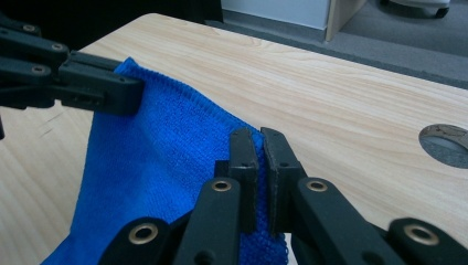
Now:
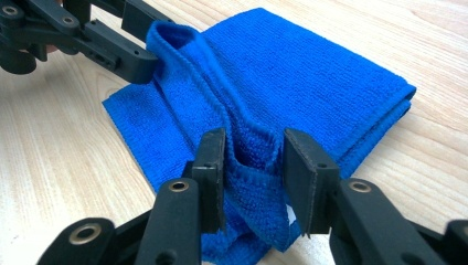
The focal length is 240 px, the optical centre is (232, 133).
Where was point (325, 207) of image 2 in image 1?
on the gripper
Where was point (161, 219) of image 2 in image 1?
on the gripper
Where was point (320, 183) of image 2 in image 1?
on the gripper
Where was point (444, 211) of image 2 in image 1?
out of view
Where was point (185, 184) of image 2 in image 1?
on the gripper
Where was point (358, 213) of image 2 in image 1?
on the gripper
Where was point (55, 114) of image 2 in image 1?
out of view
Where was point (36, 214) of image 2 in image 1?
out of view
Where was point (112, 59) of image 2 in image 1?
moved
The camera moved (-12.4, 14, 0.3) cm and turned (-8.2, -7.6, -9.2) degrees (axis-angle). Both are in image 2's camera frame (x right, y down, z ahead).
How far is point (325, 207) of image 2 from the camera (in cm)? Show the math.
Same point in image 1: it moves with the camera, so can't triangulate
Depth by eye ≈ 7.3 cm
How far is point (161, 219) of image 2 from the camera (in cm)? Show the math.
Same point in image 1: it moves with the camera, so can't triangulate
Depth by eye ≈ 5.5 cm
